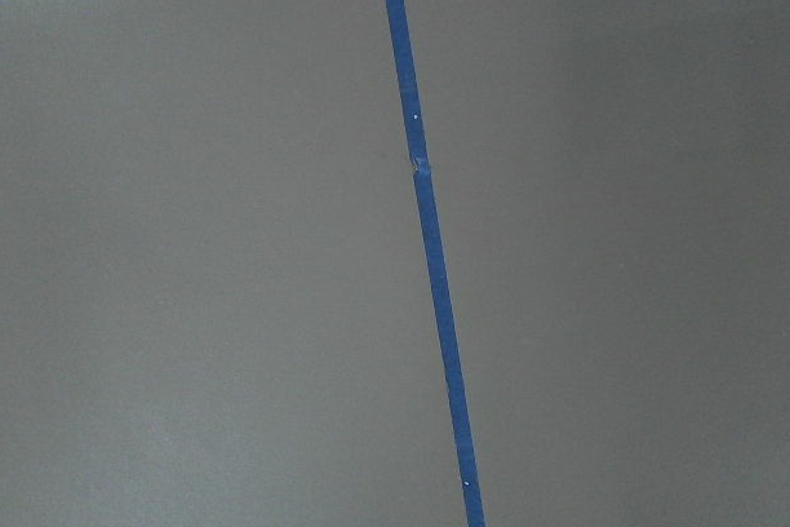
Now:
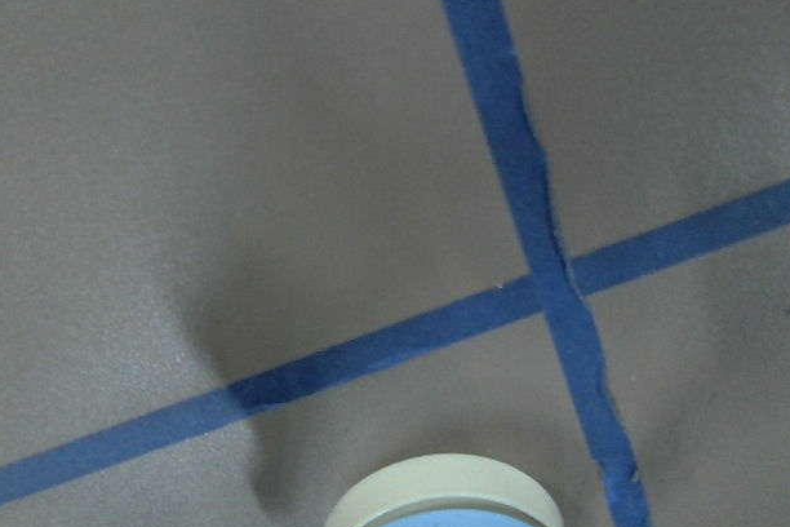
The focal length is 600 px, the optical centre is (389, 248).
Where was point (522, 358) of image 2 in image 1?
out of view
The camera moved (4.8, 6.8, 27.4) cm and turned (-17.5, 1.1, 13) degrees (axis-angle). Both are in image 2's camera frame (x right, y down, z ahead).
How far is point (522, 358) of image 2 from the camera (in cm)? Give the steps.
Same point in image 1: out of view, so can't triangulate
Depth ≈ 14.9 cm
